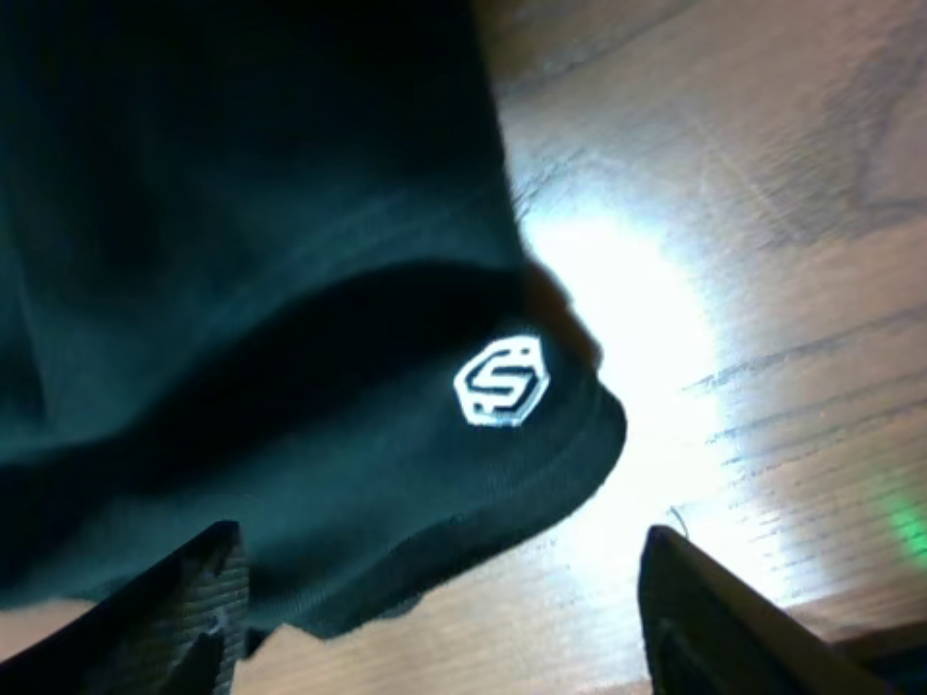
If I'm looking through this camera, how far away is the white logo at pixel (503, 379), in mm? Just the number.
133
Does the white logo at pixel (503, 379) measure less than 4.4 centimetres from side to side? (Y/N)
Y.
